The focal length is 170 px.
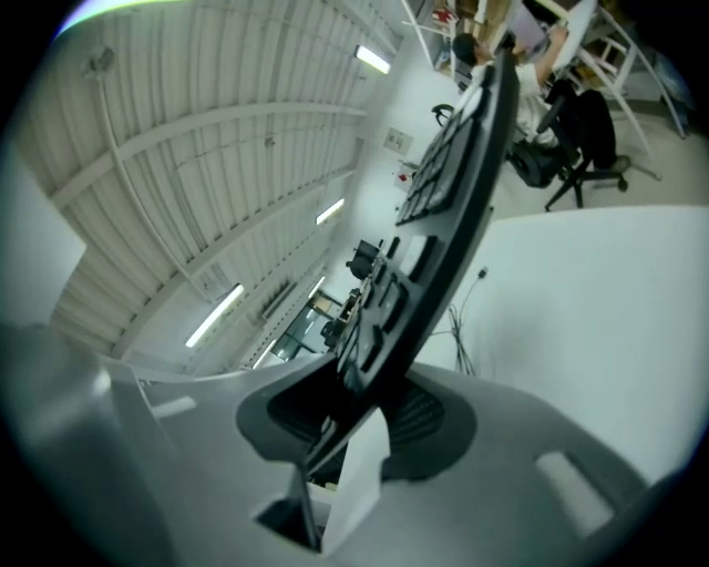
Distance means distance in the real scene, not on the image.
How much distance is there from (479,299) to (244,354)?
4936mm

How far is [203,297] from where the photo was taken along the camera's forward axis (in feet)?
6.591

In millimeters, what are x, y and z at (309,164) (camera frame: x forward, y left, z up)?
(2668, 875, 2059)

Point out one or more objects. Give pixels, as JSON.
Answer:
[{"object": "keyboard", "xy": [443, 210]}]

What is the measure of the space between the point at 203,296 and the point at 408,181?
4.267 meters

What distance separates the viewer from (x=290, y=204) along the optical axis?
2600 mm

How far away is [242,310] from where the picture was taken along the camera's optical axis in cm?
297.8

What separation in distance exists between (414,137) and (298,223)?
3115 mm

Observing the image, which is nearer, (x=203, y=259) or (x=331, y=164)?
(x=203, y=259)

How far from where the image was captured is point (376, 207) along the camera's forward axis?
14.438ft

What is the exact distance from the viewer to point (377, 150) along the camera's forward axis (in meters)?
3.311

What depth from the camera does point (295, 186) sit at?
2.722 meters

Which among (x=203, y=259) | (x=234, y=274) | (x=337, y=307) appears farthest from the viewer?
(x=337, y=307)

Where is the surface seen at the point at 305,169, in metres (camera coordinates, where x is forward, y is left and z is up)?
(2.667, 0.949, 1.942)

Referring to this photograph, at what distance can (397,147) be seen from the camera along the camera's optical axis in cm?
306.7

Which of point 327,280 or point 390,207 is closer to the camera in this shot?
point 390,207

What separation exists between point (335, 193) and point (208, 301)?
12.580ft

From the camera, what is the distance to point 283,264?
384.5 cm
